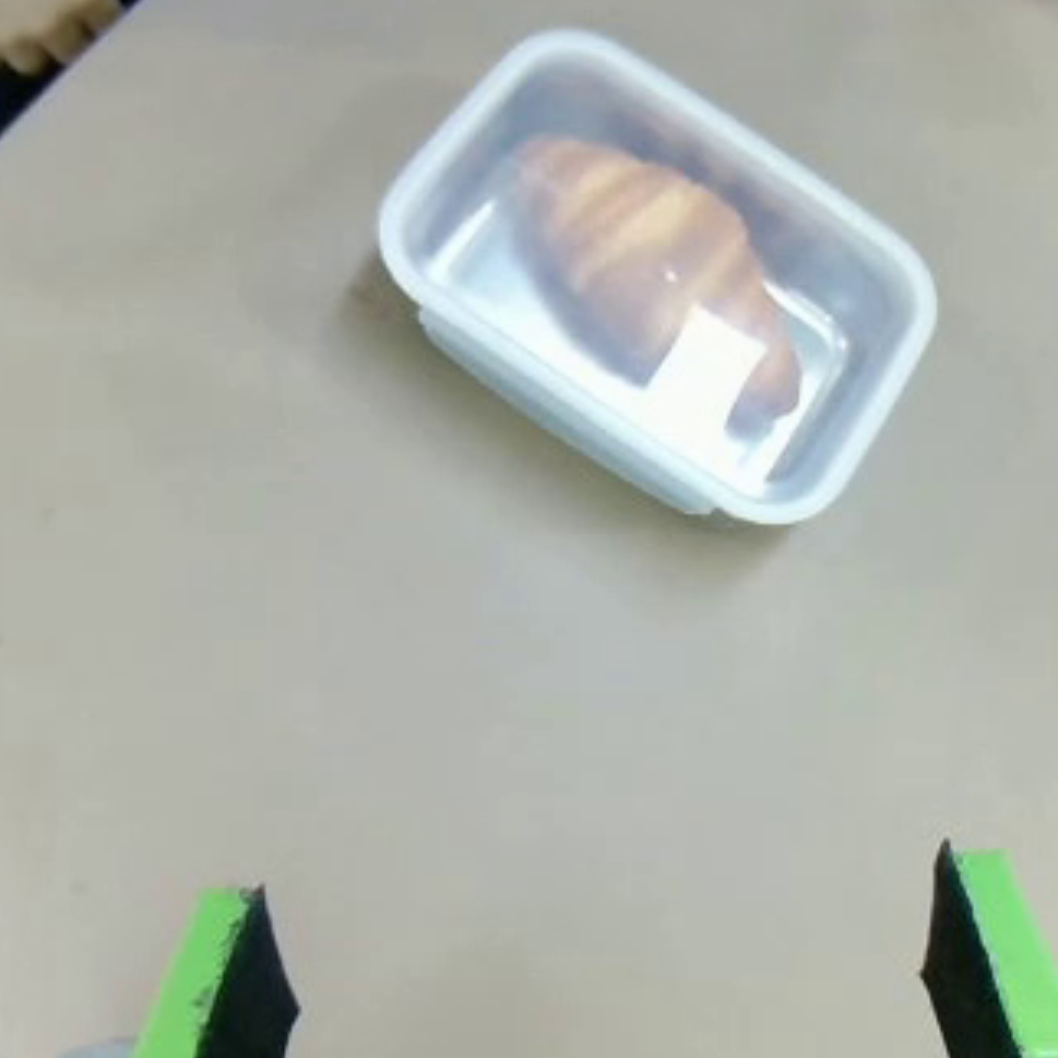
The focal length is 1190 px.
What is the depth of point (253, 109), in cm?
46.6
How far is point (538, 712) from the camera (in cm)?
43.8
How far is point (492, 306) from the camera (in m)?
0.464
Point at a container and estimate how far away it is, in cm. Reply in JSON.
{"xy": [604, 247], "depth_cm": 43.9}
